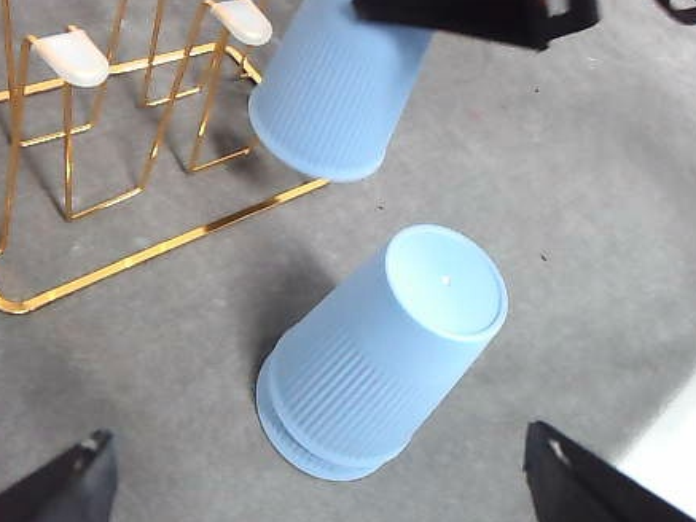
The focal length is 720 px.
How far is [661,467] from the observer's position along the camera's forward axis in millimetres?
463

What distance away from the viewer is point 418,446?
1.311 feet

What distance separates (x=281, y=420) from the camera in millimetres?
356

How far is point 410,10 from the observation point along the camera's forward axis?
304 millimetres

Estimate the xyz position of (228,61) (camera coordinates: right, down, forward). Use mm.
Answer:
(-84, -140, 507)

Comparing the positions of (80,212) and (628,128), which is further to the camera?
(628,128)

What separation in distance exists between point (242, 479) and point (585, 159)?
41.2 cm

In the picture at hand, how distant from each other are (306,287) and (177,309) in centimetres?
8.0

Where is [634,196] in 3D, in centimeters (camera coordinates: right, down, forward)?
(23.9, -5.4, 61.6)

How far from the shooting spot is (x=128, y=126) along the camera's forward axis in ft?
1.433

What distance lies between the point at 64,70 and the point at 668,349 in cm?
44.6

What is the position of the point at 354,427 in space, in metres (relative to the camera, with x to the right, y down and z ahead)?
(0.003, 0.077, 0.335)

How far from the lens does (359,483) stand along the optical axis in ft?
1.224

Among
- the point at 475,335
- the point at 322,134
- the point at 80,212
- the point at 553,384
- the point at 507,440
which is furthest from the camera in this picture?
the point at 553,384

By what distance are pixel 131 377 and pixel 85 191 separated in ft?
0.375

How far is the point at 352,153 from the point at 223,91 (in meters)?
0.160

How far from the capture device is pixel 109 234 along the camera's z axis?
391 mm

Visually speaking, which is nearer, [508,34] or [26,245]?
[508,34]

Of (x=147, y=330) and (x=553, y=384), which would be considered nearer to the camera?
(x=147, y=330)

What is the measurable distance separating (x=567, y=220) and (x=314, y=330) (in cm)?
30.3

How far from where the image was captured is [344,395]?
0.323 metres

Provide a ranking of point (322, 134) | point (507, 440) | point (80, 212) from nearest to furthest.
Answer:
point (322, 134) → point (80, 212) → point (507, 440)

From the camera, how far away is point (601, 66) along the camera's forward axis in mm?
711
